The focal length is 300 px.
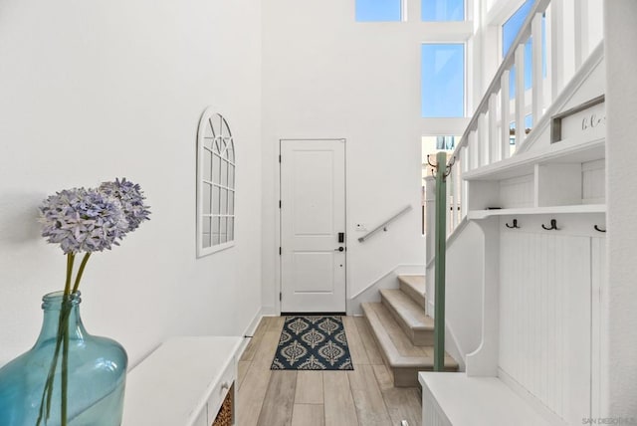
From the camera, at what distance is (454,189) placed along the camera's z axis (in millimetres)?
2445

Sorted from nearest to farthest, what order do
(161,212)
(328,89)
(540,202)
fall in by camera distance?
1. (540,202)
2. (161,212)
3. (328,89)

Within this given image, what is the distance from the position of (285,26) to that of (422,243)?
337 cm

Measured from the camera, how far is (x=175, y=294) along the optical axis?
1.57 meters

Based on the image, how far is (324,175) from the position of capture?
13.1 feet

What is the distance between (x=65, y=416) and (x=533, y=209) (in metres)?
1.41

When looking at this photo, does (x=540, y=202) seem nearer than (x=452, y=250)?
Yes

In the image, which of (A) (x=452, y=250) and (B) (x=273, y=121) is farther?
(B) (x=273, y=121)

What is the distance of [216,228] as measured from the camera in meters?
2.24

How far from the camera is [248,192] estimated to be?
3.34 m

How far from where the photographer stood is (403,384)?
7.43ft

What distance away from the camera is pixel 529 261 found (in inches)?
52.5

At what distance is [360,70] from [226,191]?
2.61 meters

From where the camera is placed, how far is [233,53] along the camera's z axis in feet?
8.95

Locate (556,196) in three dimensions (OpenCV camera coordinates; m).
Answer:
(0.87, -0.06, 1.11)

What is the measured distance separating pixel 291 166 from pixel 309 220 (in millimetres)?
747

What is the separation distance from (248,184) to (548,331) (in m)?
2.84

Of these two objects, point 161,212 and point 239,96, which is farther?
point 239,96

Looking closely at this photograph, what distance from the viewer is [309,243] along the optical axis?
3.97m

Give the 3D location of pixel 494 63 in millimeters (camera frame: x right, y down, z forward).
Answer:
(2248, -1917, 3861)

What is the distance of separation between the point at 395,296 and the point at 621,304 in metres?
3.17

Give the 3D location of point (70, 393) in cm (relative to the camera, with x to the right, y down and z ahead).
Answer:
(-50, 36, 61)

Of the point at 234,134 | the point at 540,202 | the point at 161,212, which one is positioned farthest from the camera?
the point at 234,134
